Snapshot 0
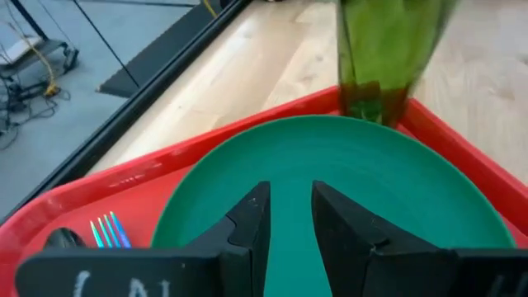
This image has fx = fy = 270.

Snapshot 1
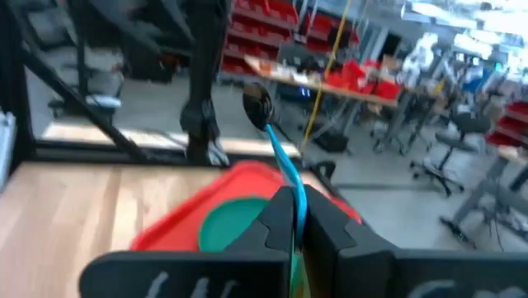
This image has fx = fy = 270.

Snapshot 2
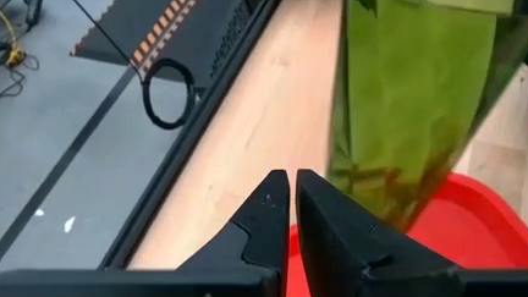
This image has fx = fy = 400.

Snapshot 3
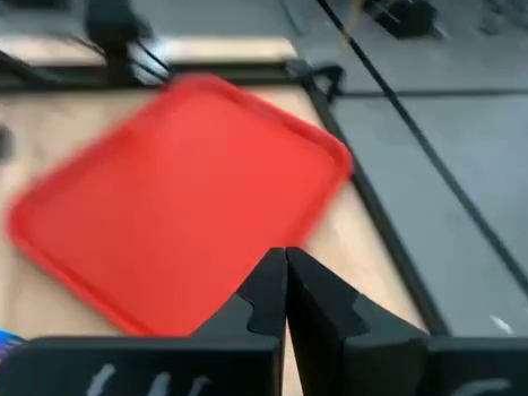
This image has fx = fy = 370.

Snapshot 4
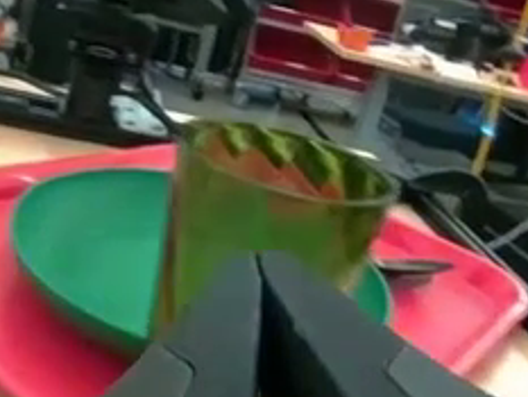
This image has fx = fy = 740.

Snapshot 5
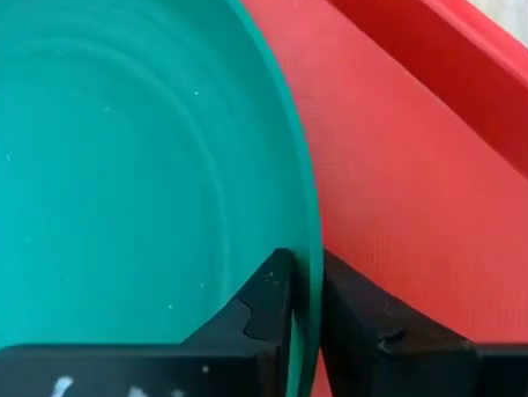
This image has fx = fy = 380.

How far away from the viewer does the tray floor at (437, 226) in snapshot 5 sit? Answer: 5.2 inches
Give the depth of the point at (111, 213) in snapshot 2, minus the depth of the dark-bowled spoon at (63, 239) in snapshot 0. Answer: 49.8 inches
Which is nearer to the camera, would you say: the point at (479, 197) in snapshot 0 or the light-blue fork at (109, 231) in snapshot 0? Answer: The point at (479, 197) in snapshot 0
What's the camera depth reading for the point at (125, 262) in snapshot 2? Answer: 16.7 inches
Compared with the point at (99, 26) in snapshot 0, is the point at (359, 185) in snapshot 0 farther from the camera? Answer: No
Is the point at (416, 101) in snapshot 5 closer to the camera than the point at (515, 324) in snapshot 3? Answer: Yes
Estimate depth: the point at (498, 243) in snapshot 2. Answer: 13.8 inches
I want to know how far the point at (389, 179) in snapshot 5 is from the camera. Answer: 5.4 inches
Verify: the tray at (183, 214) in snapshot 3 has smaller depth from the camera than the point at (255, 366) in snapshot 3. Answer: No
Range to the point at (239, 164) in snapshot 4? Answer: 12.2 inches
